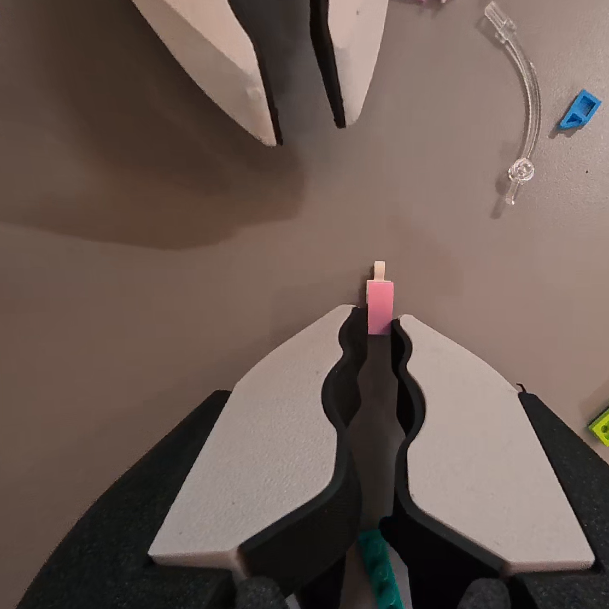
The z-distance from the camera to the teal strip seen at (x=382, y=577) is 12.9 cm.
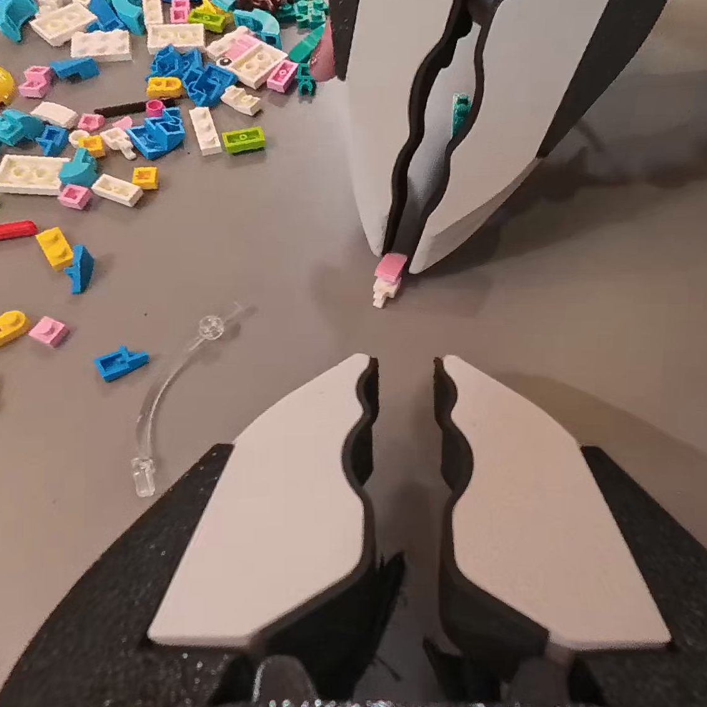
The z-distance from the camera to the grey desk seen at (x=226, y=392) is 17.0 cm.
